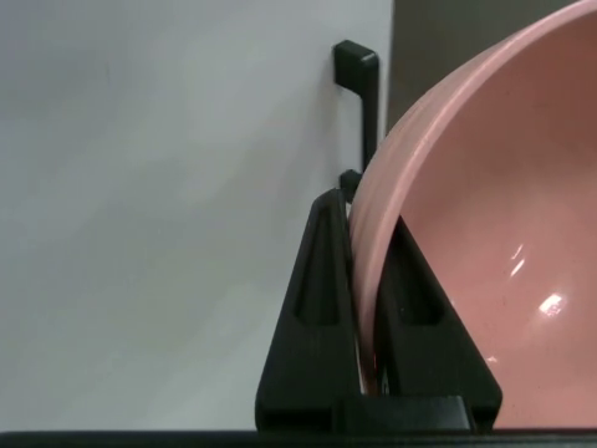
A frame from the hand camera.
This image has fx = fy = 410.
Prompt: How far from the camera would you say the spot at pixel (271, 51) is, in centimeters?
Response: approximately 18 centimeters

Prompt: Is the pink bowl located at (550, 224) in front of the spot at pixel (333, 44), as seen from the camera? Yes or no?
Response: yes

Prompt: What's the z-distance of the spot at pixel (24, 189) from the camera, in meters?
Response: approximately 0.14 meters

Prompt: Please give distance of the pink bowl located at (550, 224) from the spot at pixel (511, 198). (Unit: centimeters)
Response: approximately 2 centimeters

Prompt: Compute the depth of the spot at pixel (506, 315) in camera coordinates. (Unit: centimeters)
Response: approximately 15 centimeters

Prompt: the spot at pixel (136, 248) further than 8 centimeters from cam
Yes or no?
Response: yes

